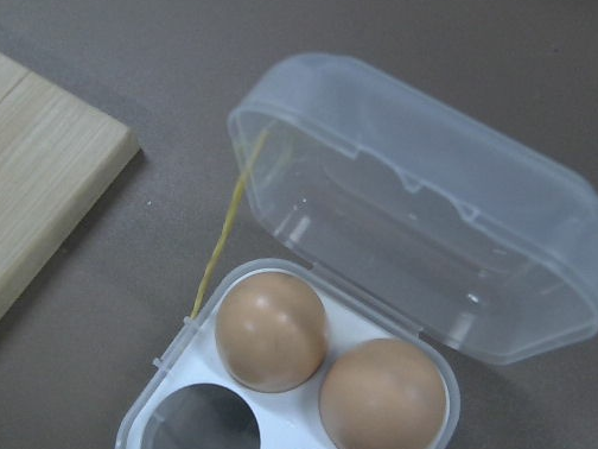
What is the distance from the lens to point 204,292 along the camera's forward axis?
0.249 metres

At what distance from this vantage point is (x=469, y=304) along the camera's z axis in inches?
7.81

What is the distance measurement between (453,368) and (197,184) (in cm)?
14.6

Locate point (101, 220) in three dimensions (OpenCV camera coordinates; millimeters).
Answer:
(-94, -2, 263)

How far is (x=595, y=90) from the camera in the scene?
0.964 ft

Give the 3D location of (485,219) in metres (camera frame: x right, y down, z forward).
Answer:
(0.038, -0.001, 0.113)

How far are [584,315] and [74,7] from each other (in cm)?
30.5

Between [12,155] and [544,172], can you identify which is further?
[12,155]

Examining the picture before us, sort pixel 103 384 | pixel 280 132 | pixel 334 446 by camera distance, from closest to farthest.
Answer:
1. pixel 280 132
2. pixel 334 446
3. pixel 103 384

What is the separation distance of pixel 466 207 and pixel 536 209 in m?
0.014

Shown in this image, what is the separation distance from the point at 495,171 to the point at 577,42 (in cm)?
23.6

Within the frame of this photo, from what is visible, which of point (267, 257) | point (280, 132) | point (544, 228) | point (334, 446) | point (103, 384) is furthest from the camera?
point (267, 257)

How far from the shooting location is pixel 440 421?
0.180m

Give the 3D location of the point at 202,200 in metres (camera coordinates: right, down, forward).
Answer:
(-0.047, -0.012, 0.268)

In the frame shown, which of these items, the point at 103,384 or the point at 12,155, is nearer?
the point at 103,384

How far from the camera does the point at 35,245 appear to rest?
0.241m

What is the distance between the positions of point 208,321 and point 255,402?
0.116 ft

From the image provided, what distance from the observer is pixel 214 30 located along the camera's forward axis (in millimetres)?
308

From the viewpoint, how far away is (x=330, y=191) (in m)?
0.204

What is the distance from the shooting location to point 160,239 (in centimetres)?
25.9

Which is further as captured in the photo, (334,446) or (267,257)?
(267,257)

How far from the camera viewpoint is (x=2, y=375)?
0.768ft

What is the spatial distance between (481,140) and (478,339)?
9.8 centimetres
